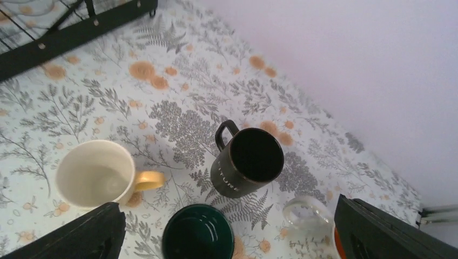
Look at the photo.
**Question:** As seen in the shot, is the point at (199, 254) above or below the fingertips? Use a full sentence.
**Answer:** The point at (199, 254) appears below the fingertips in the shot.

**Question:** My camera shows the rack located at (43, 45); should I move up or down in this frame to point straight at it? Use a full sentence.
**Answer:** For the fingers to point right at the rack located at (43, 45), the wrist-cam view says move up.

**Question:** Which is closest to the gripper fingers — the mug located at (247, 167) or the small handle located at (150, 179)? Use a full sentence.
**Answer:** If you compare the mug located at (247, 167) and the small handle located at (150, 179), the one nearest the gripper jaws is the small handle.

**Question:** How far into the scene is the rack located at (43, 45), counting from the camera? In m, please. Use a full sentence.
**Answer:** Relative to the camera, the rack located at (43, 45) sits at a depth of 0.354 m.

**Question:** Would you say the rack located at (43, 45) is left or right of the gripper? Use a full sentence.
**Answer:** To line up with the rack located at (43, 45), the gripper must shift left.

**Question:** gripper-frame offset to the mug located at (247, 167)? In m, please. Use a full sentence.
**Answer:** In the end effector's own frame, reaching the mug located at (247, 167) takes a move of 0.021 m right, 0.159 m down and 0.270 m forward.

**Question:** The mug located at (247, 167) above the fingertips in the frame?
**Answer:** Yes.

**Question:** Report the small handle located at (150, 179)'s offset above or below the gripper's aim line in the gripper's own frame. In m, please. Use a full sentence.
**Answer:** In the gripper frame, the vertical correction needed to align with the small handle located at (150, 179) is 0.101 m down.

